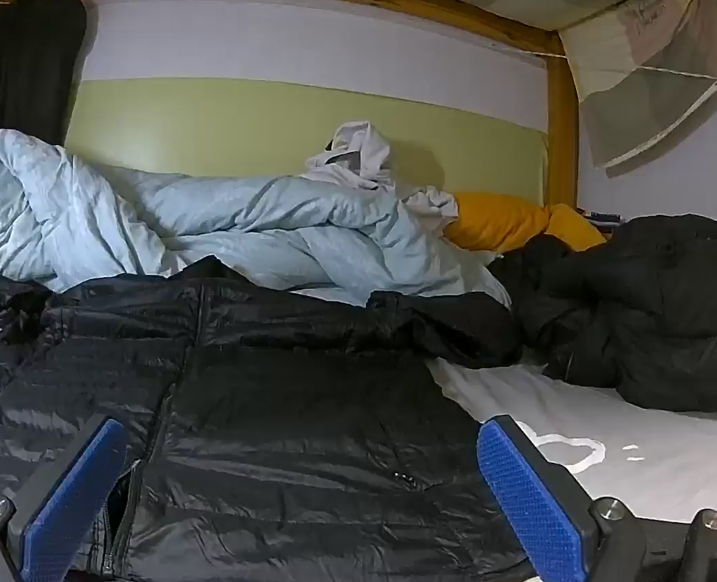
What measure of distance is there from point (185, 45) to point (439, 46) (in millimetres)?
741

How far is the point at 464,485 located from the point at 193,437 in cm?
19.3

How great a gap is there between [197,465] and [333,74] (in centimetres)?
109.1

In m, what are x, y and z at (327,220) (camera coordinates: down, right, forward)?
(-0.126, -0.054, 0.746)

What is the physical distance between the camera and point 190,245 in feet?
2.286

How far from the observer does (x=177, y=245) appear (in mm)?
691

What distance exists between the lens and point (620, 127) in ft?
3.002

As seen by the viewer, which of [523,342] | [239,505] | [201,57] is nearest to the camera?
[239,505]

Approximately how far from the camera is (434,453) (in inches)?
12.05

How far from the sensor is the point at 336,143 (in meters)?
0.984

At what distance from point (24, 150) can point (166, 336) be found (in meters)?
0.549

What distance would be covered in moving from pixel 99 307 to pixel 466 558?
20.86 inches

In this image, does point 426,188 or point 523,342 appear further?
point 426,188

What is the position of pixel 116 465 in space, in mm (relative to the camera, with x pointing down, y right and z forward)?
(46, -62, 90)

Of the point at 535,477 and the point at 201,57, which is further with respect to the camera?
the point at 201,57

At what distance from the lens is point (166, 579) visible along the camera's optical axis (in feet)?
0.460

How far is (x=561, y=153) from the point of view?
1217mm

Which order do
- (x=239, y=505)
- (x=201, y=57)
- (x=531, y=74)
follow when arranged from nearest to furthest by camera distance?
(x=239, y=505) < (x=201, y=57) < (x=531, y=74)

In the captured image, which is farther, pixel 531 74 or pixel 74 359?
pixel 531 74

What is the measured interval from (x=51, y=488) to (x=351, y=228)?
2.361 ft

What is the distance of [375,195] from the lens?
773 mm

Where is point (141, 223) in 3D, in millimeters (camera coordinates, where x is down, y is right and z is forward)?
(-115, -358, 628)

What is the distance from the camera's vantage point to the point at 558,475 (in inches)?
3.15
